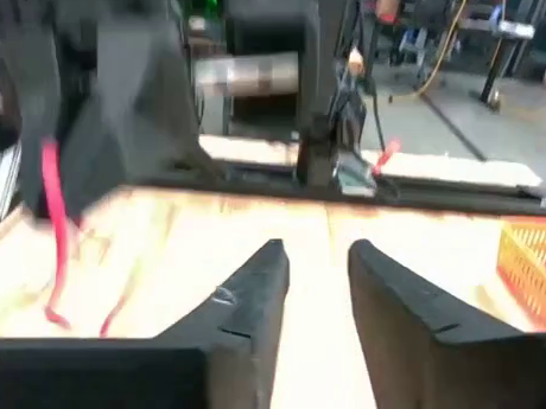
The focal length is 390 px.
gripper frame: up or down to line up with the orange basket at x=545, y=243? down
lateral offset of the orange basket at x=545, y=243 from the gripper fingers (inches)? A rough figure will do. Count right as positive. 11
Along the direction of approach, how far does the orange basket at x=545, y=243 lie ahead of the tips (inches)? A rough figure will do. 12
